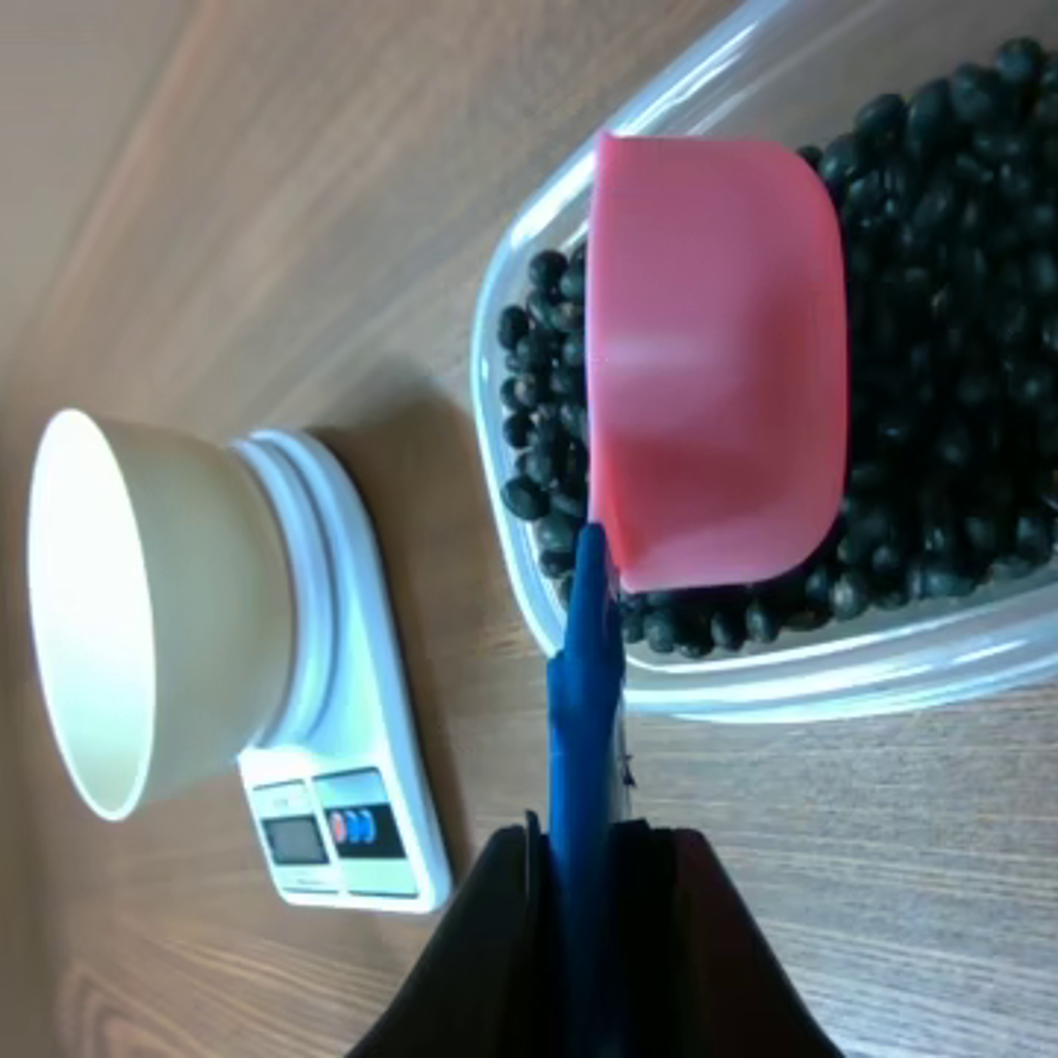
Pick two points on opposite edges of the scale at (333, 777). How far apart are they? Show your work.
Actual size ~ 21.2 cm
Edges: (258, 433), (363, 906)
Size in pixels = sqrt((363 - 258)**2 + (906 - 433)**2) = 485 px
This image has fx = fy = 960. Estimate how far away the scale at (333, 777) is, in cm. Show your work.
Distance = focal length * actual size / size in pixels = 960 * 21.2 / 485 = 42.0 cm
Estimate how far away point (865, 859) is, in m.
0.24
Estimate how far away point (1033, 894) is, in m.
0.21
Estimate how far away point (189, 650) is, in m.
0.34
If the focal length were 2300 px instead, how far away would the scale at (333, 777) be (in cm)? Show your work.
Distance = focal length * actual size / size in pixels = 2300 * 21.2 / 485 = 100.5 cm
